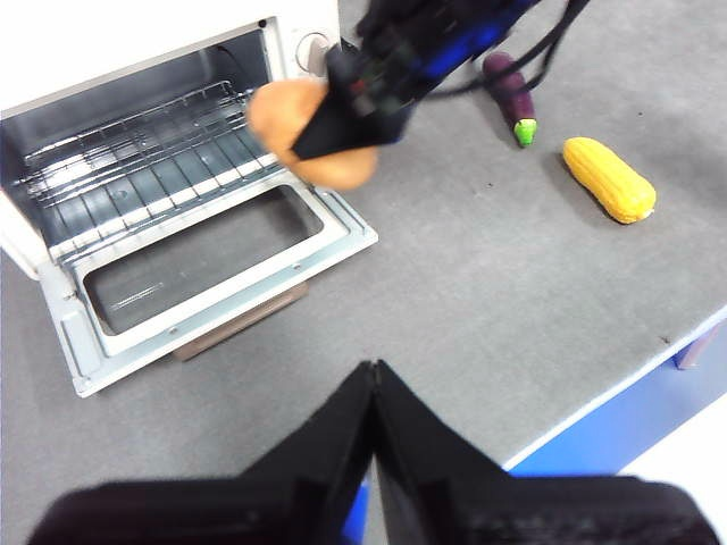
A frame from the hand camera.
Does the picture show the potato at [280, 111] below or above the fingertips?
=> Above.
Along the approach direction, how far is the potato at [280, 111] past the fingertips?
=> Around 28.7 centimeters.
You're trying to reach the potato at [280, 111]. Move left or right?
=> Left.
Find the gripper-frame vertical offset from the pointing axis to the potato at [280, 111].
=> Up by 5.0 centimeters.
